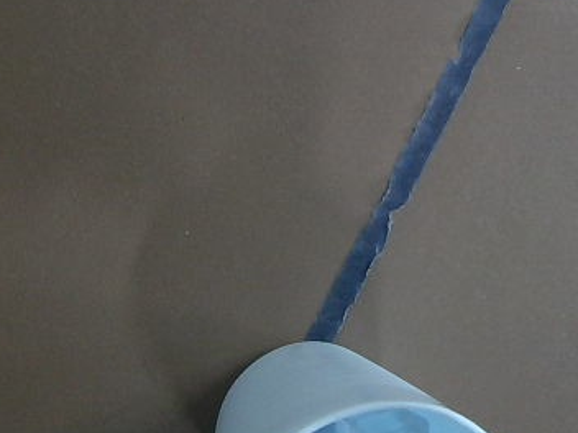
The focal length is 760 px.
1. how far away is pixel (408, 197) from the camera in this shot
Approximately 9.9 inches
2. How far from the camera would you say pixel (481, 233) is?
Approximately 10.2 inches
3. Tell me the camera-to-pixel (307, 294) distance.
Approximately 9.9 inches
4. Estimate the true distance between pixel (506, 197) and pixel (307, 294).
Approximately 3.0 inches
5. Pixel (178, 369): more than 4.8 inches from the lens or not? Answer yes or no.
Yes
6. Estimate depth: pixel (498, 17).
Approximately 9.8 inches
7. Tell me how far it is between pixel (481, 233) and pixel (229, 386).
Approximately 3.9 inches
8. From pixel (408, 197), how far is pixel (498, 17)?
Approximately 2.7 inches
